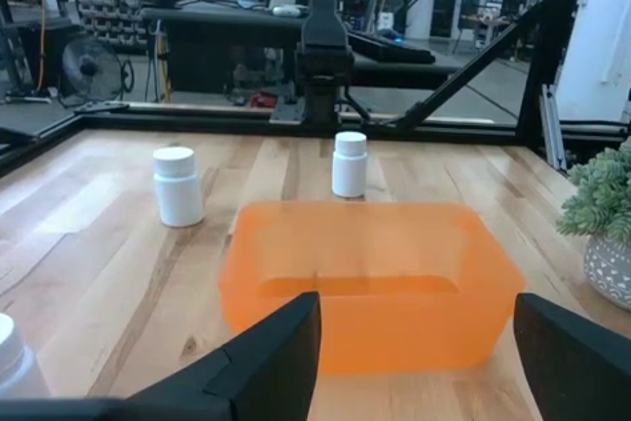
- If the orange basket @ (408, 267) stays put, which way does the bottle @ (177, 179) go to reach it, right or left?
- Right
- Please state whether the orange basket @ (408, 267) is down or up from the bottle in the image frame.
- Down
